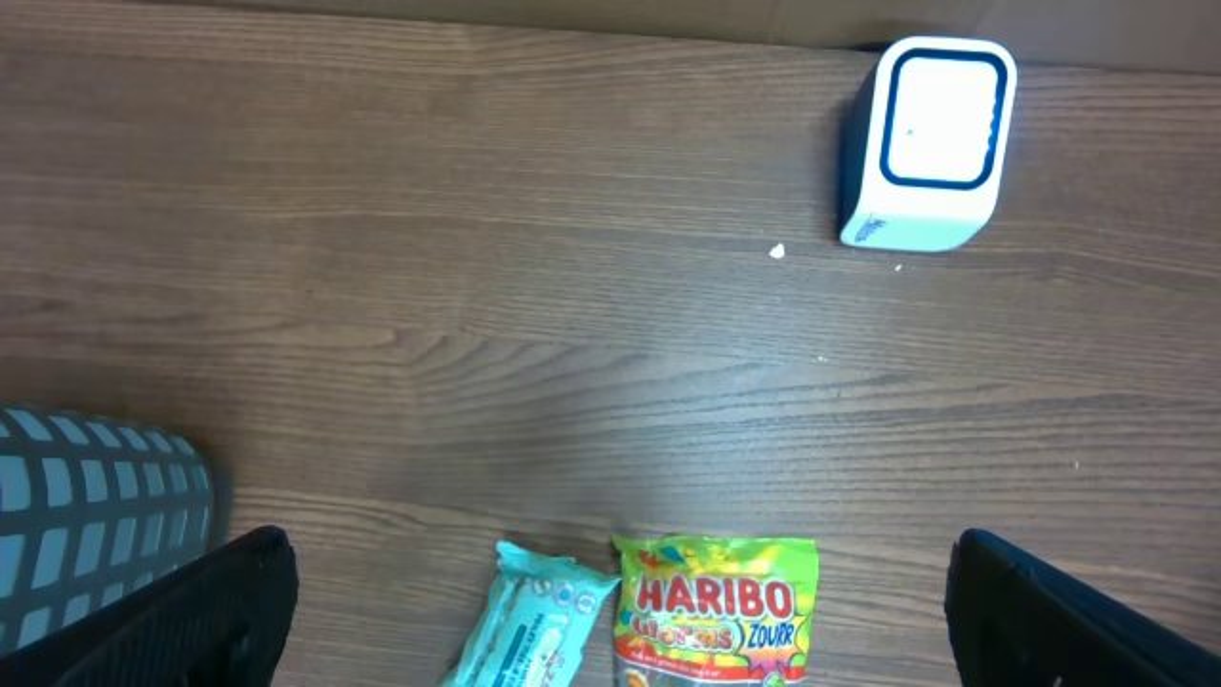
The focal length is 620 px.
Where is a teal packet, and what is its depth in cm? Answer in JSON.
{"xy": [548, 592], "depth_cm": 39.5}
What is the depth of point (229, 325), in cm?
46.2
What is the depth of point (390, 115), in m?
0.49
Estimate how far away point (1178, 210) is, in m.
0.47
